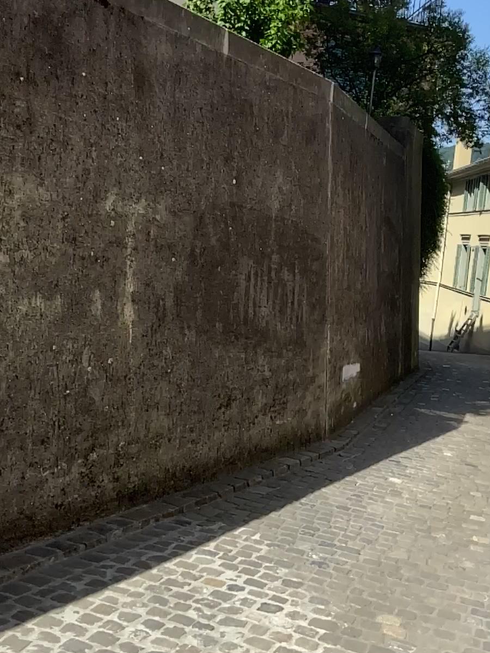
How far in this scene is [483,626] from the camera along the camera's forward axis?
3.54m

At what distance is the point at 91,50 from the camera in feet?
13.1

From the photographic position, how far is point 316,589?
3.71 metres

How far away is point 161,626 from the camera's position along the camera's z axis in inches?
126

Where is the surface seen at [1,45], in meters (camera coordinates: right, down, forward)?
(-0.97, -1.12, 3.51)

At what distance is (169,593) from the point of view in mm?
3490

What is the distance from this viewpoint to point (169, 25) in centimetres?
465

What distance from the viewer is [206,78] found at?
4.95m

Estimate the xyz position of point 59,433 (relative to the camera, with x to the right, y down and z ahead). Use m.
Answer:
(-0.83, 0.48, 3.97)

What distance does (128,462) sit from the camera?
444 centimetres

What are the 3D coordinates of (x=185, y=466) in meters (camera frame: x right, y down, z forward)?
(-0.33, 0.78, 4.89)

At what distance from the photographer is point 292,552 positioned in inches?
163
